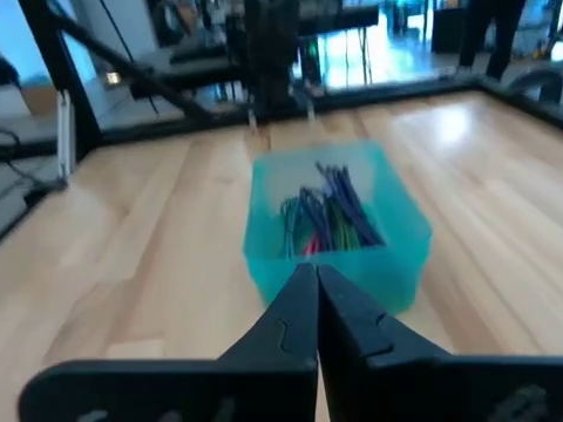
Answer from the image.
Q1. The spot at pixel <87, 197> closer than 40 in to the lens? Yes or no?
A1. Yes.

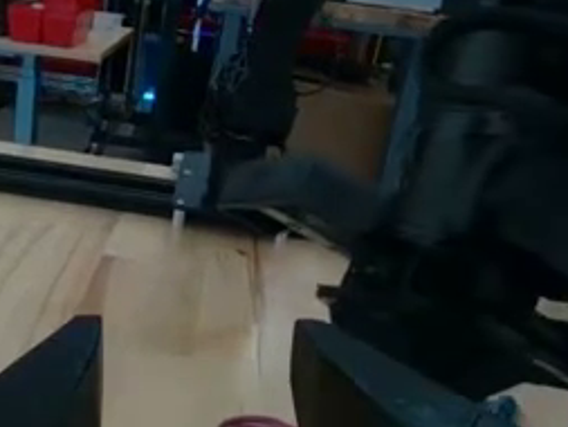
Q2. The spot at pixel <171, 59> closer than 84 in to the lens? Yes or no?
A2. No.

